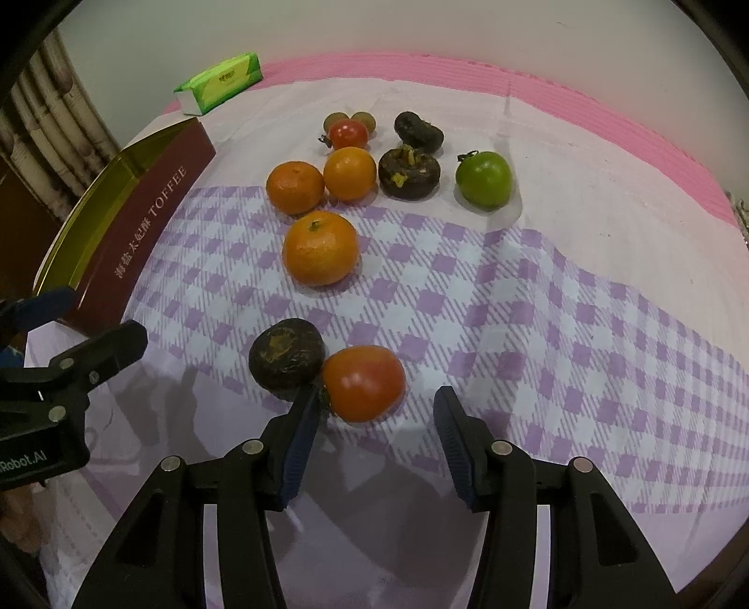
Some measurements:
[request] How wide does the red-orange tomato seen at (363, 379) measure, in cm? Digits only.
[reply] 3.1
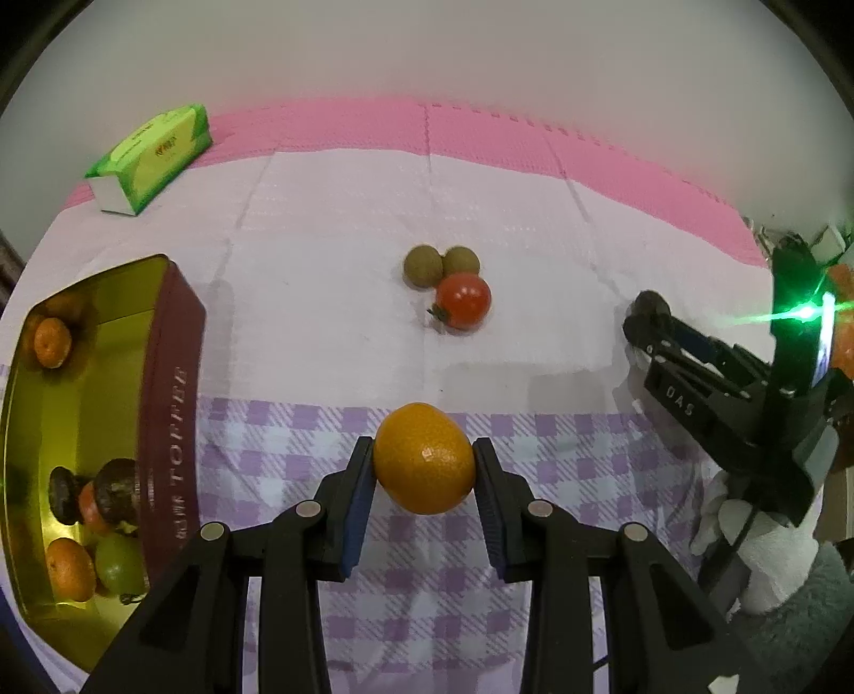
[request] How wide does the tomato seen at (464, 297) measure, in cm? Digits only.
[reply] 3.0
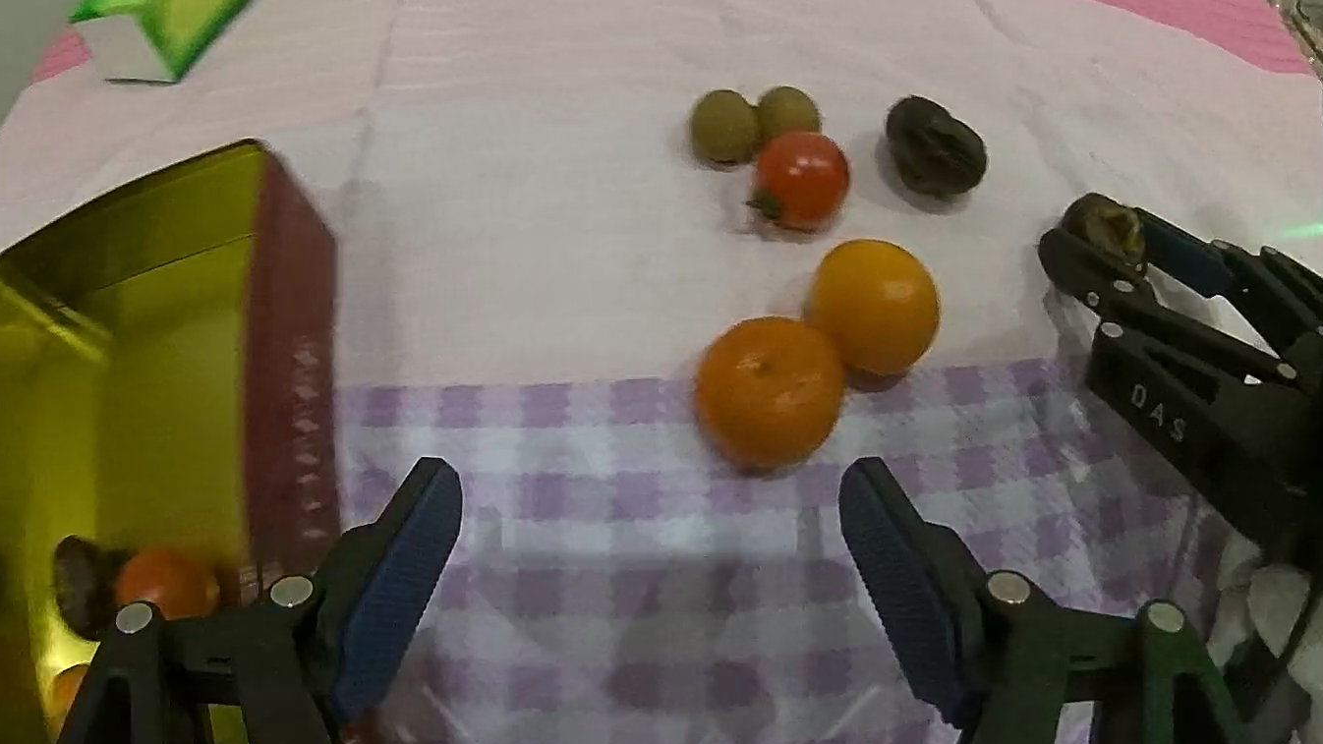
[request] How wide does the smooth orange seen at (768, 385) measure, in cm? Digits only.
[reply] 3.7
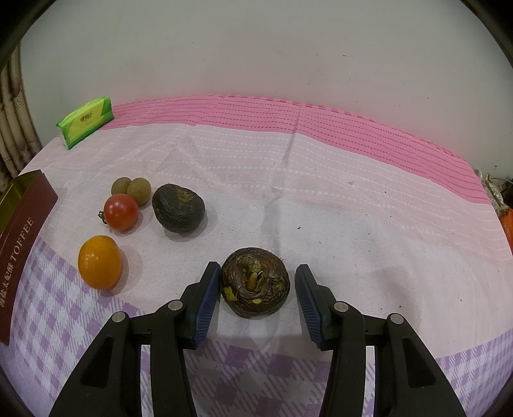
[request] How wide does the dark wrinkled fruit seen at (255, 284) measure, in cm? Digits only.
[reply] 3.8
